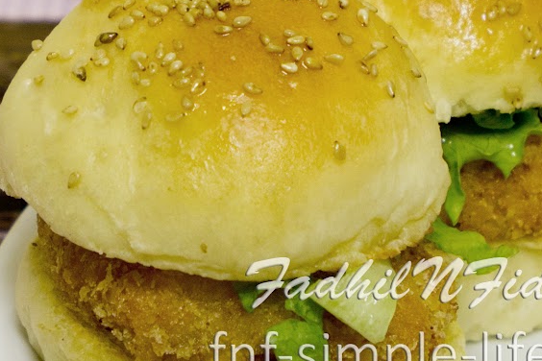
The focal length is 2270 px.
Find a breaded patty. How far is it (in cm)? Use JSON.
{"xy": [209, 309], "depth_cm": 36.0}
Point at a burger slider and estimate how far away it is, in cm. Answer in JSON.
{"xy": [231, 209], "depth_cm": 34.6}
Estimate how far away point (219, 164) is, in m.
0.348
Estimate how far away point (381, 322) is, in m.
0.358
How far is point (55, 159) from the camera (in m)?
0.357
